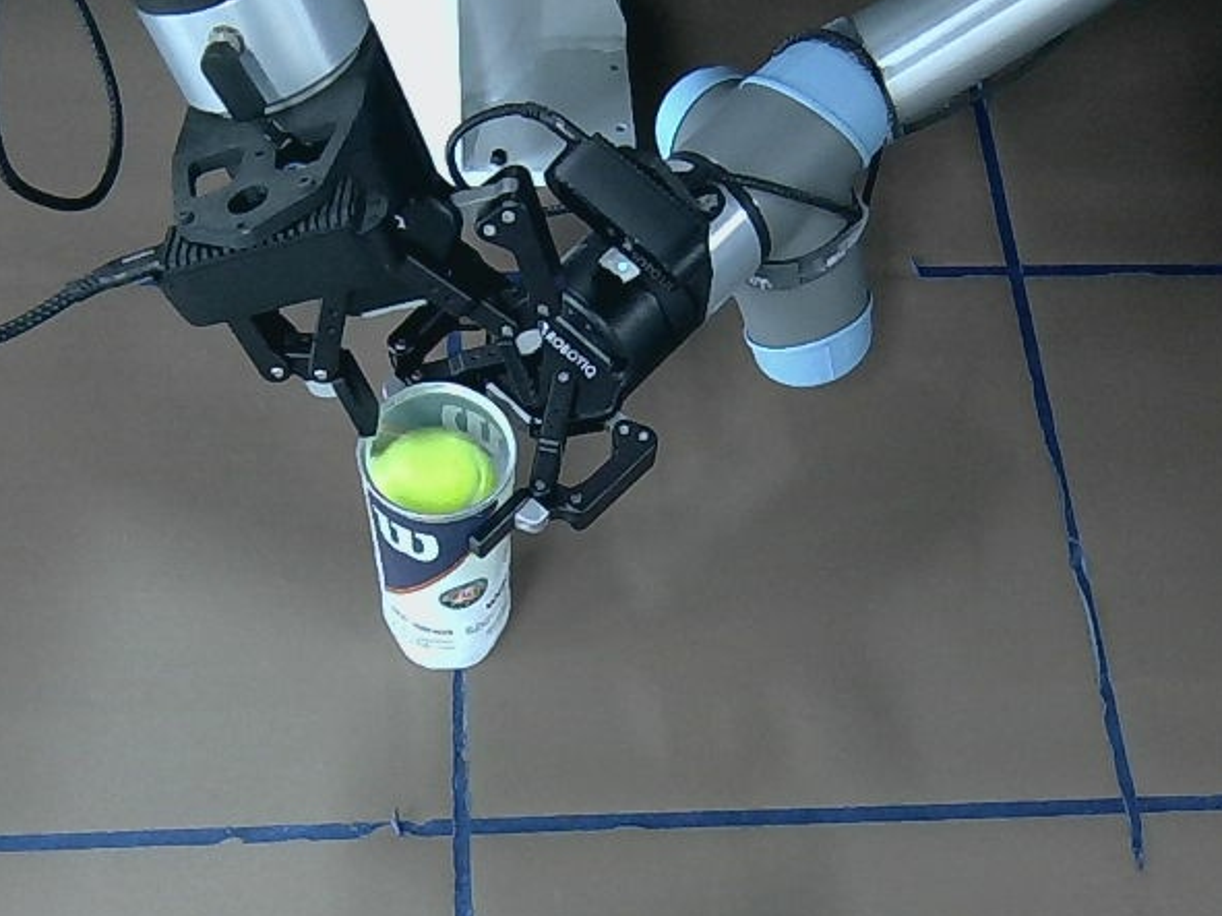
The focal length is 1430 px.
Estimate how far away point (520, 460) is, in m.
0.703
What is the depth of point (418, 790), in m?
0.843
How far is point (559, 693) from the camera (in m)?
0.873
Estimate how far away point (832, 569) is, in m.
0.916
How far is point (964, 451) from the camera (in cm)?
95.8
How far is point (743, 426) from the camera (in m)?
0.957
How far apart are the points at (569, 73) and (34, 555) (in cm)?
52.6
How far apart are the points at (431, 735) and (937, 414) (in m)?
0.411
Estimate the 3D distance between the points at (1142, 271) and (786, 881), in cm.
53.4
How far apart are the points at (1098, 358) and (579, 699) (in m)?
0.450
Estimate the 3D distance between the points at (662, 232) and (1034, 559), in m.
0.398
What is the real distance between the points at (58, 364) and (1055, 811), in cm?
70.1
